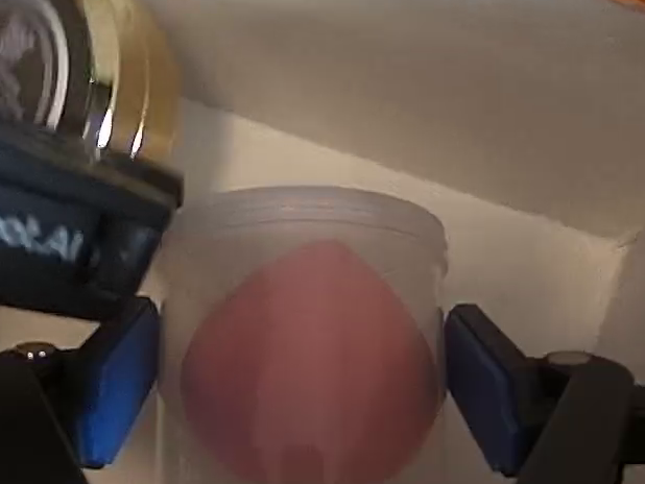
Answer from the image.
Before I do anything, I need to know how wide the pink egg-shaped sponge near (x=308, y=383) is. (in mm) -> 38 mm.
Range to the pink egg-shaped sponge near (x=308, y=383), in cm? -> 11.4 cm.
